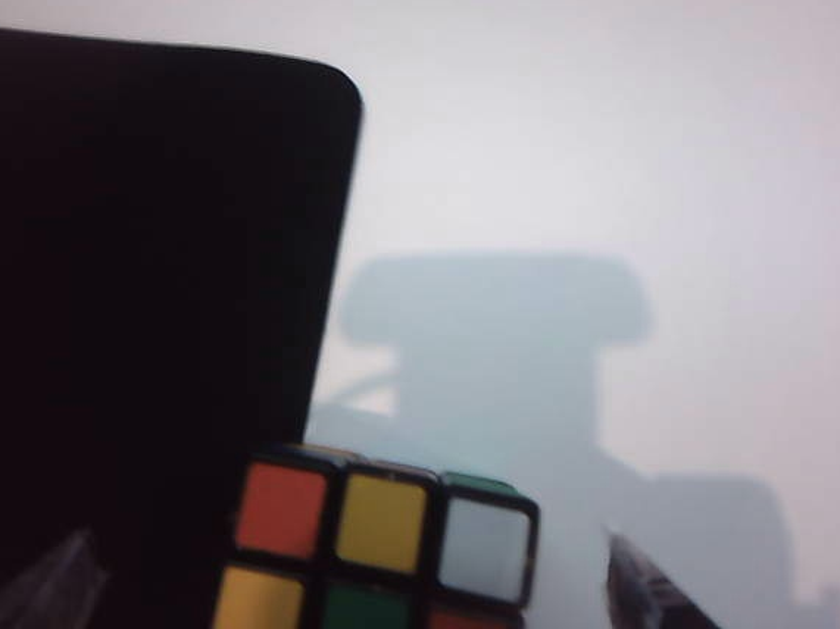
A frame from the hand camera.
Input: gripper axis vs the cube @ (490, 522): inside 0.017 m? (yes/no)
Output: No
Input: What forward distance along the tool axis separates the fingertips from the cube @ (490, 522)? Answer in a sentence.
Output: In the gripper's forward direction, the gap from the tips to the cube @ (490, 522) measures 0.022 m.
